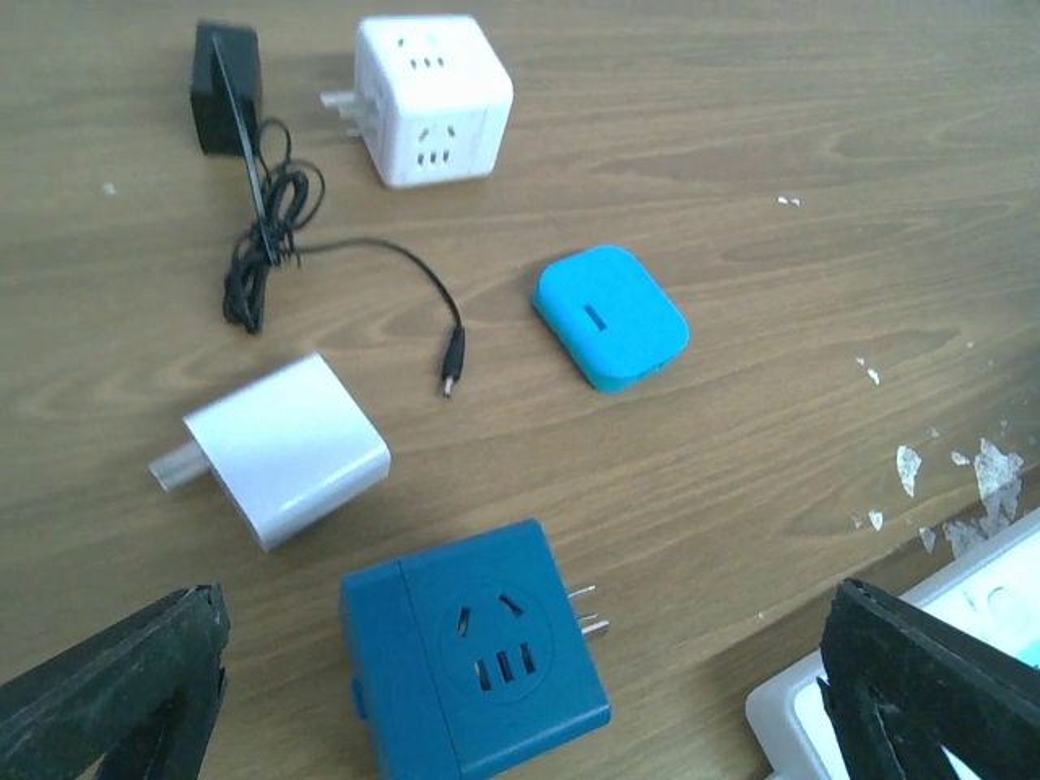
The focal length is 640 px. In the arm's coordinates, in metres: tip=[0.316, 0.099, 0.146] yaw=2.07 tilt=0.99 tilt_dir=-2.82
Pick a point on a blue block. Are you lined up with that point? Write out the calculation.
Blue block: pixel (478, 681)
Where the gripper would land, going straight down: (447, 682)
Gap right in the picture ≈ 0.008 m
Gap up in the picture ≈ 0.002 m
Picture right, in the arm's axes = (cos(yaw), sin(yaw)) = (cos(2.07), sin(2.07)) = (-0.479, 0.878)
Picture up, in the arm's axes = (-sin(yaw), cos(yaw)) = (-0.878, -0.479)
Move = gap right * picture right + gap up * picture up = 0.008 * (-0.479, 0.878) + 0.002 * (-0.878, -0.479) = (-0.006, 0.006) m
Goal = tip + move = (0.316, 0.099) + (-0.006, 0.006) = (0.310, 0.105) m
Length of the move = sqrt((-0.006)^2 + 0.006^2) = 0.008 m
Lined up (within 0.02 m)? 0.008 < 0.02, so yes
